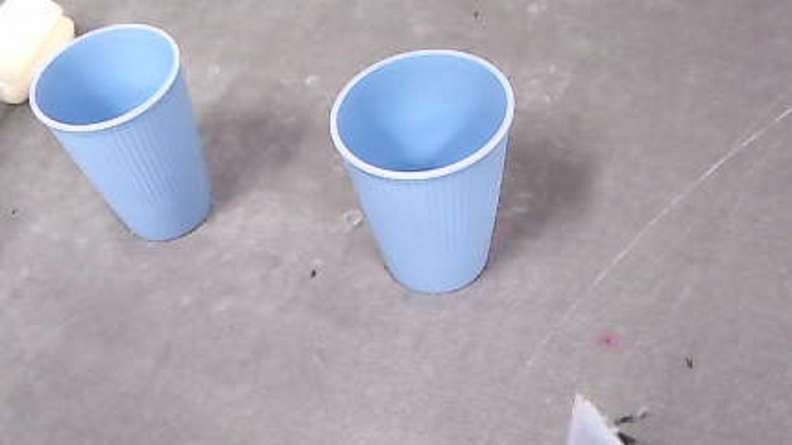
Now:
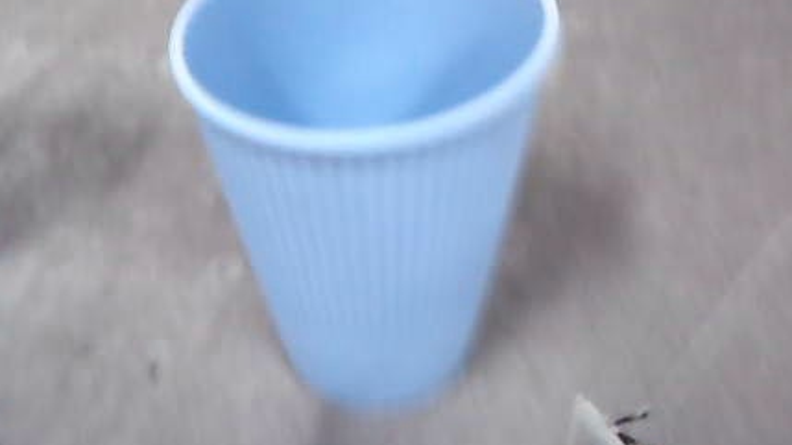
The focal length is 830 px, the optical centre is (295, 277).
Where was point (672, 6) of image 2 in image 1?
[651, 33]
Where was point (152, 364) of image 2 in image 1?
[313, 270]
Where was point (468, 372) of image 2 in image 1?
[485, 274]
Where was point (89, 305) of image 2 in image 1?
[276, 238]
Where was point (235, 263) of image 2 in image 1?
[357, 215]
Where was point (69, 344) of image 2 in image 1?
[266, 259]
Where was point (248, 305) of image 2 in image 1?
[365, 238]
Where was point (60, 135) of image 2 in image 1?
[248, 131]
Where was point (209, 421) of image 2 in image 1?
[345, 300]
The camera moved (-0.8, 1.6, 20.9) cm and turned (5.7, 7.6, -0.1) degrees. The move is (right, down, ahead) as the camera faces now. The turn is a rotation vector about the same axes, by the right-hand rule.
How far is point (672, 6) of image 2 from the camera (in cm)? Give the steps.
Same point in image 1: (651, 33)
Lens distortion: small
With the camera's turn undone = (651, 33) rotated by (-5.7, -7.6, 0.1) degrees = (521, 130)
Parallax in x = 521 − 672 = -151 px
Pixels from centre = 521 − 295 = 226 px
Depth = (focal length × move right − pixels from centre × move ahead) ÷ parallax = (830 × (-0.8) − 226 × 20.9) ÷ (-151) = (-664 − 4723.4) ÷ (-151) = -5387.4 ÷ (-151) = 35.7 cm
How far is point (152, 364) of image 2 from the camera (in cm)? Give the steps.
Same point in image 1: (313, 270)
Lens distortion: small
With the camera's turn undone = (313, 270) rotated by (-5.7, -7.6, 0.1) degrees = (202, 353)
Parallax in x = 202 − 152 = 50 px
Pixels from centre = 202 − 295 = -93 px
Depth = (focal length × move right − pixels from centre × move ahead) ÷ parallax = (830 × (-0.8) − (-93) × 20.9) ÷ 50 = (-664 − (-1943.7)) ÷ 50 = 1279.7 ÷ 50 = 25.6 cm
